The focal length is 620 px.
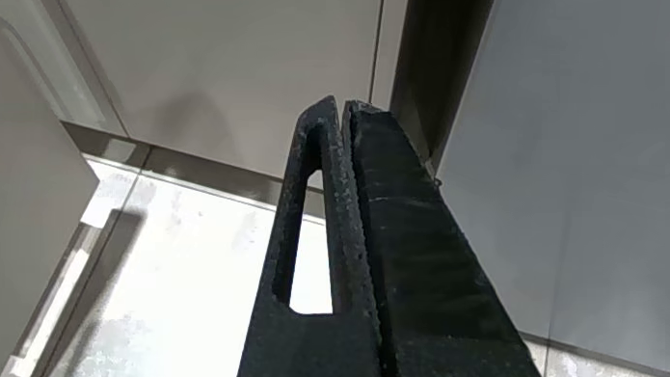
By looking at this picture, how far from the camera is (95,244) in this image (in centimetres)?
86.6

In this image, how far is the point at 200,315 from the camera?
823 mm

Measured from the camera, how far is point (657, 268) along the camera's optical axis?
539 millimetres

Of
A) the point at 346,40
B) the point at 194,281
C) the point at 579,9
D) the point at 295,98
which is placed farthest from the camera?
the point at 194,281

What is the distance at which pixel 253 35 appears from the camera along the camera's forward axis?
0.536 m

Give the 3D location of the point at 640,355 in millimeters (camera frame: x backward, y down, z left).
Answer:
(-768, 196, -360)

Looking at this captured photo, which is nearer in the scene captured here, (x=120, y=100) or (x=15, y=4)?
(x=15, y=4)

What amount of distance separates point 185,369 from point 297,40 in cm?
47.2

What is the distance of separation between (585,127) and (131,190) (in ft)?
2.251

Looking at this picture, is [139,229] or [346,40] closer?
[346,40]

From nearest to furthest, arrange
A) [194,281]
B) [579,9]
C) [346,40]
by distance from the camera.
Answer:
[579,9] → [346,40] → [194,281]

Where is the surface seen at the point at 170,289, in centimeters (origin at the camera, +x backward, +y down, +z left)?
(-83.9, 13.6, 22.4)

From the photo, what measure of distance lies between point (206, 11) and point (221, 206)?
0.410 metres

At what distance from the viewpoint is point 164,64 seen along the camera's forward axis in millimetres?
626

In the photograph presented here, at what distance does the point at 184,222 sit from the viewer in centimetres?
88.0

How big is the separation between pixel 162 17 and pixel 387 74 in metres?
0.213

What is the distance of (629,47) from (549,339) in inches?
23.65

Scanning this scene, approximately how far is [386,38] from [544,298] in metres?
0.364

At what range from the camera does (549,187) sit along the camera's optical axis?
468 millimetres

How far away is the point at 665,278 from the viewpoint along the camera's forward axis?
55.0 cm

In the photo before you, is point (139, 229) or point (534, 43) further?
point (139, 229)

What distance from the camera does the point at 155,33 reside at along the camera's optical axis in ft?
1.893

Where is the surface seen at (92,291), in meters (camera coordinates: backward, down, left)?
(-0.838, 0.140, 0.332)
